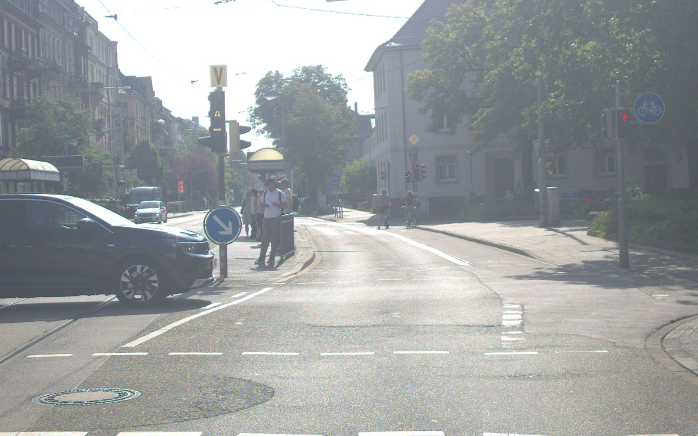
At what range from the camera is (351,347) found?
12519 mm

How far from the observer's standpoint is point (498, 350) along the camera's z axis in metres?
12.1

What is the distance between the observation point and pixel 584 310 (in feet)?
51.5

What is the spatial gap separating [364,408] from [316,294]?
10415mm

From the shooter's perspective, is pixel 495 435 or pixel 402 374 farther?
pixel 402 374

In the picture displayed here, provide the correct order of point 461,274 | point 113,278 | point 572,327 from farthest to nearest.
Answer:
point 461,274
point 113,278
point 572,327

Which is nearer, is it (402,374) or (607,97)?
(402,374)

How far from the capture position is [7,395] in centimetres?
959

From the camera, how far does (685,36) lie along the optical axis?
2769 cm

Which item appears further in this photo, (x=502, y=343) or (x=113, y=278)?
(x=113, y=278)

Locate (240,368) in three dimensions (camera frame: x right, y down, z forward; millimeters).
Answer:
(-921, 1271, 10905)

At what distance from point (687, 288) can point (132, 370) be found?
10.4 metres

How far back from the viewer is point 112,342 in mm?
12862

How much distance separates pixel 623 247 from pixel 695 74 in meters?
4.33

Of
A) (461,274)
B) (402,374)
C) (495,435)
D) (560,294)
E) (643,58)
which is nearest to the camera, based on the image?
(495,435)

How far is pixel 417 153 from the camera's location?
77.9m

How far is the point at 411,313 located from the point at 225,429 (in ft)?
25.4

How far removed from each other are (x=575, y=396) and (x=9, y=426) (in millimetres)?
3959

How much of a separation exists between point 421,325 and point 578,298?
12.8 ft

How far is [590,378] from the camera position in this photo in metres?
10.3

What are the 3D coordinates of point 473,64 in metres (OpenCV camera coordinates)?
(6.81, -8.34, 70.20)

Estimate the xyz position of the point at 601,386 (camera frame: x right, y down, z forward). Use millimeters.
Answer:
(1929, 1284, 9820)

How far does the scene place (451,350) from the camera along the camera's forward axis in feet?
39.7
